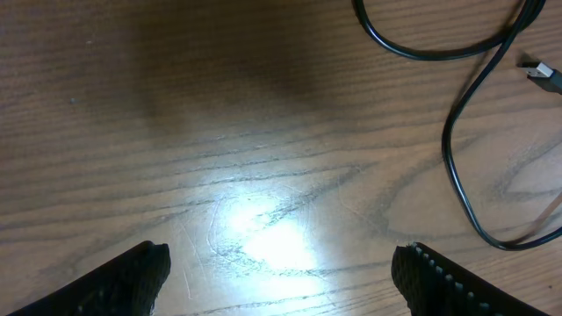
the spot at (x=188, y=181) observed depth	16 centimeters
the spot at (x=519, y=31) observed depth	18 centimeters
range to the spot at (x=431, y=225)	20 centimeters
